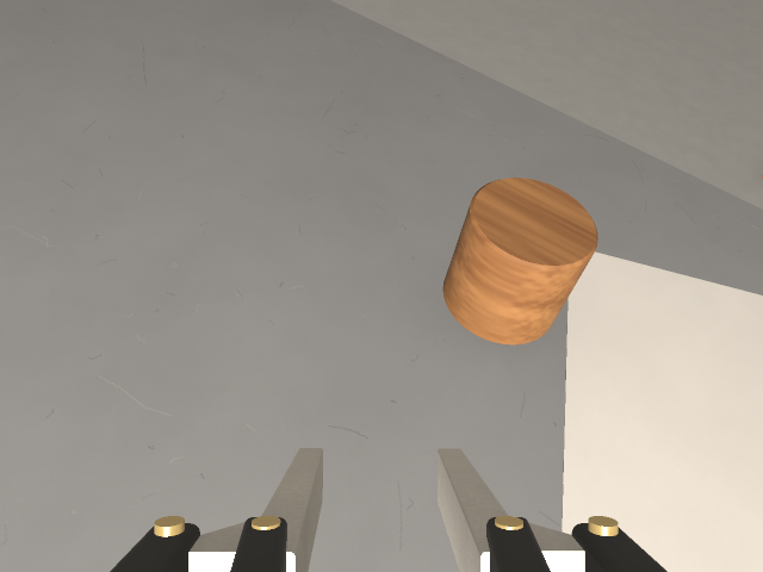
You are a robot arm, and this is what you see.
Q1. wrist cam says up or down from the gripper axis for the cylinder?
A1. up

Q2. wrist cam says up or down from the gripper axis for the spot at pixel 564,199?
A2. up

Q3. wrist cam says up or down from the gripper axis for the spot at pixel 351,219?
A3. up

Q4. Find: distance between gripper tips and the spot at pixel 760,409.
A4. 21.8 cm

Q5. What's the left-right separation from the fingertips to the cylinder?
A5. 5.7 cm right

